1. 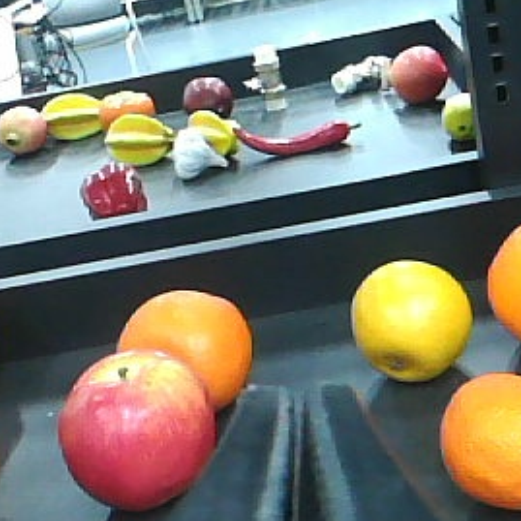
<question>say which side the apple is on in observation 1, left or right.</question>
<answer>left</answer>
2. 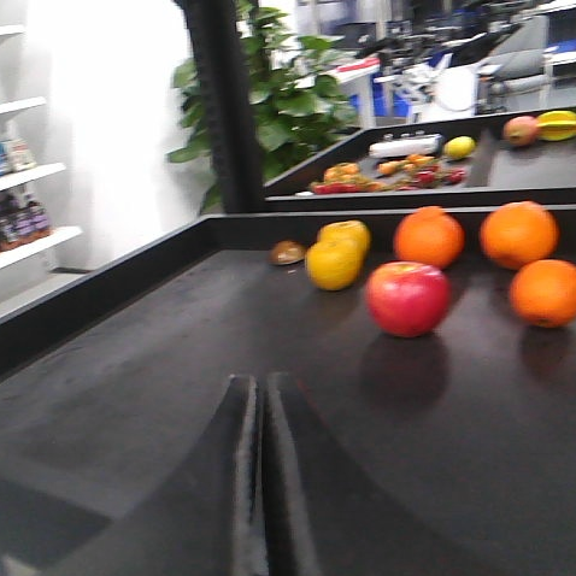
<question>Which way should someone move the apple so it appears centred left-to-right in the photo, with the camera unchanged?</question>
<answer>left</answer>
